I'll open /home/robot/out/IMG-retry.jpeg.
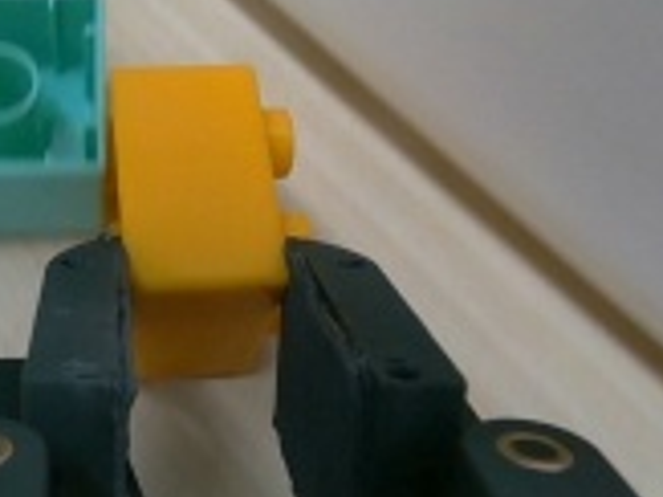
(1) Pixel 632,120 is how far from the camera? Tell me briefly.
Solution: Roughly 4.4 in from the viewpoint.
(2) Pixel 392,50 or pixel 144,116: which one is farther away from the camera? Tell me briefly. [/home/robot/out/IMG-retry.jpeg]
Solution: Pixel 392,50 is deeper.
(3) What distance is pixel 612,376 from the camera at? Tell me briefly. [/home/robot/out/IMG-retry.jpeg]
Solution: Maybe 5.7 in.
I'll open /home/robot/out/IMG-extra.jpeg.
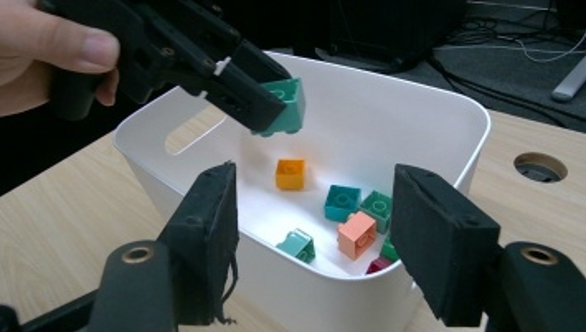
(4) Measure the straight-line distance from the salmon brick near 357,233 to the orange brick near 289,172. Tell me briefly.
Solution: 4.6 in or so.
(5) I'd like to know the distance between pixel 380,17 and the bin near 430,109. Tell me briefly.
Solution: It's about 65.0 in.
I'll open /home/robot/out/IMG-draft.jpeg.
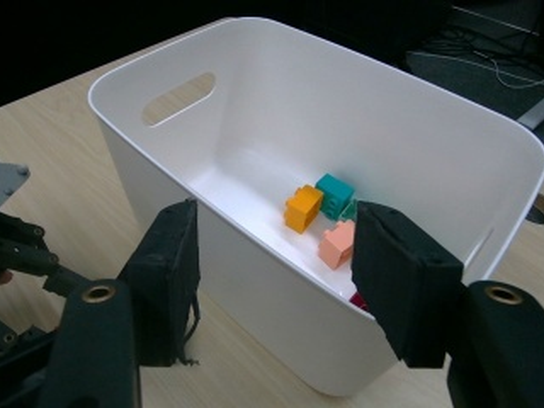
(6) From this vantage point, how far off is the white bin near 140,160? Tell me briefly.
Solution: 8.3 in.
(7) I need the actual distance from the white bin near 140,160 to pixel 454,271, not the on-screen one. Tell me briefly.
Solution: It comes to 7.2 in.
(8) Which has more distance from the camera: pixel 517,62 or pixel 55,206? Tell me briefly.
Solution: That would be pixel 517,62.
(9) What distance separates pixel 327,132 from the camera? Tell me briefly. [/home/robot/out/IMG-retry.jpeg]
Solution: 6.0 in or so.
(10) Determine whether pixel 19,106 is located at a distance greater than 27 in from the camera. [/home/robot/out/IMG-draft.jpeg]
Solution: no
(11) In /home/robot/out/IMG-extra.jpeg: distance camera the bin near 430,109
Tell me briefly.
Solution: Approximately 11.3 in.
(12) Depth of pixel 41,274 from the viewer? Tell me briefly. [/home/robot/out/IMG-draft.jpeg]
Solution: Depth: 9.6 in.
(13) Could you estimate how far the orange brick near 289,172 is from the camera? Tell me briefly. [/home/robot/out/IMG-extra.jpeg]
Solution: Depth: 16.1 in.
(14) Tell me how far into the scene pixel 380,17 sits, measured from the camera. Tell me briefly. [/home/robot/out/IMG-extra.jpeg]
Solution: About 69.2 in from the camera.
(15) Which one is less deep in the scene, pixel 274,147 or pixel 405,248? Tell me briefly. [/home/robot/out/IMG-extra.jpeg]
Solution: Pixel 405,248, by the look of it.
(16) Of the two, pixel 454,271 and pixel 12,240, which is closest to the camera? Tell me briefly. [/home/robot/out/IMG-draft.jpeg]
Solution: I'd say pixel 454,271.
